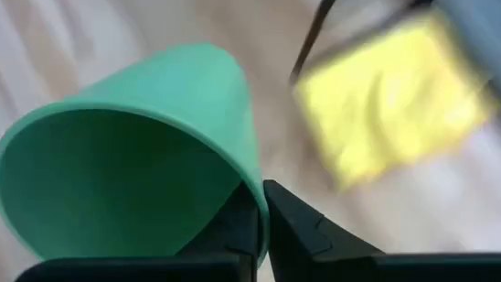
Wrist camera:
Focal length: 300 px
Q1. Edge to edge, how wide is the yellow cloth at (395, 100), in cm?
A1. 15.1 cm

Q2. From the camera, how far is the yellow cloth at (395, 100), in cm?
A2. 36.0 cm

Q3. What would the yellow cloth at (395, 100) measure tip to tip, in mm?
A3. 212 mm

